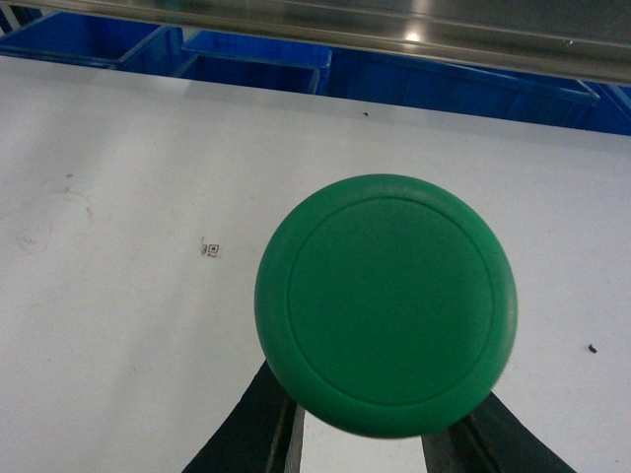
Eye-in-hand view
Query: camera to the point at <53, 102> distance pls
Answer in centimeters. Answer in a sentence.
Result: The distance between the lens and the point at <53, 102> is 42.0 cm.
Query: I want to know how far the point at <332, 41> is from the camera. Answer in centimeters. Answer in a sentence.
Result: From where the picture was taken, the point at <332, 41> is about 38.0 cm away.
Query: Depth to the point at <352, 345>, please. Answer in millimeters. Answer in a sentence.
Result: The estimated depth of the point at <352, 345> from the camera is 60 mm.
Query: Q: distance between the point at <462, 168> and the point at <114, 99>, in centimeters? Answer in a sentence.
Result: The vector from the point at <462, 168> to the point at <114, 99> has a length of 38.3 cm.
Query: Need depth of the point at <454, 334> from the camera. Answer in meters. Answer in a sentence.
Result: The camera sees the point at <454, 334> at a depth of 0.061 m.
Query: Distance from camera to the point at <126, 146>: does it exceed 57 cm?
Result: no
